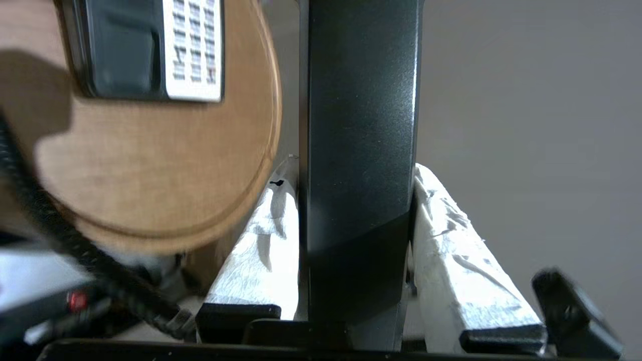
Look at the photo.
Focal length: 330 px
Query: So how much further back is the point at (615, 275) than the point at (90, 217), then, in cm? Roughly is fine.
Result: 41 cm
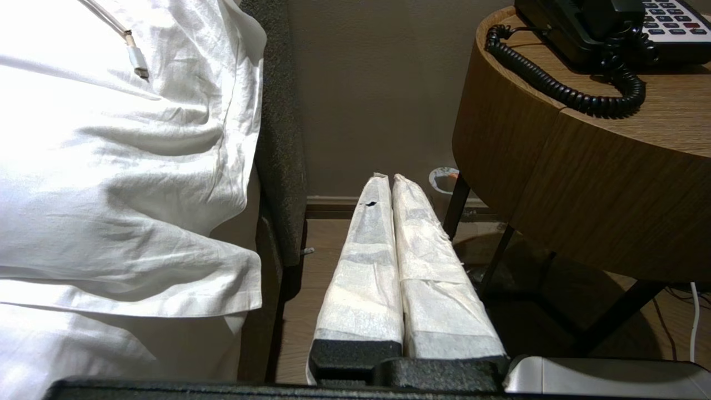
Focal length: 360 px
Query: So how much further back is the point at (384, 80) than the point at (110, 217), then, in cm? Roughly is fine.
Result: 52 cm
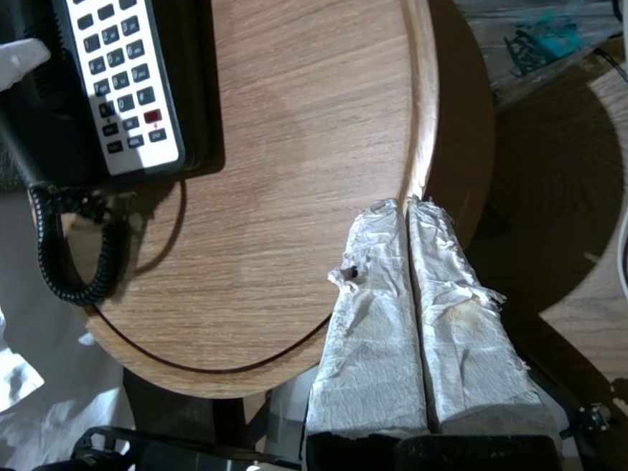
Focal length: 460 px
Query: So how much further back is the point at (571, 226) than the point at (359, 144), then, in cm? Roughly is fine.
Result: 46 cm
